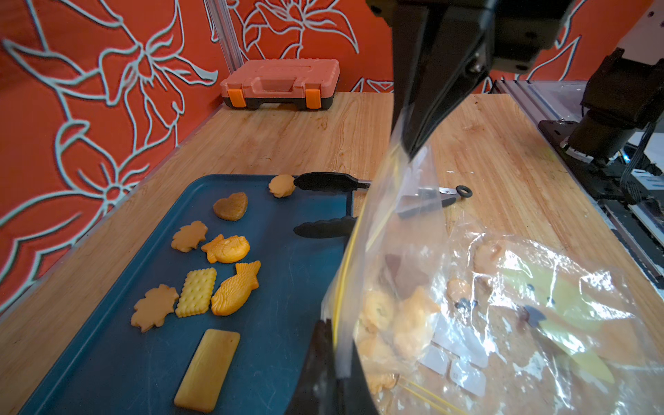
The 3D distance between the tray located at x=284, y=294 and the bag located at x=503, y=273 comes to 24.7 cm.
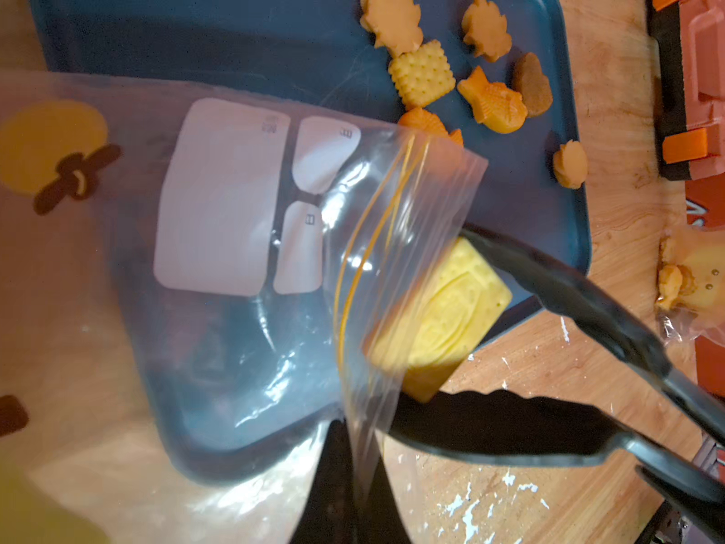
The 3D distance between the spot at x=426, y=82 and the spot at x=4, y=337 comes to 24.5 cm.
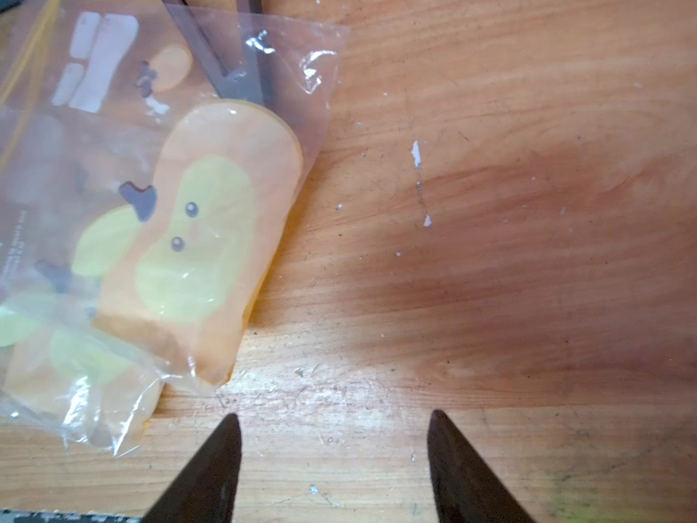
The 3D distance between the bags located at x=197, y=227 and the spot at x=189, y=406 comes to 10.1 cm.
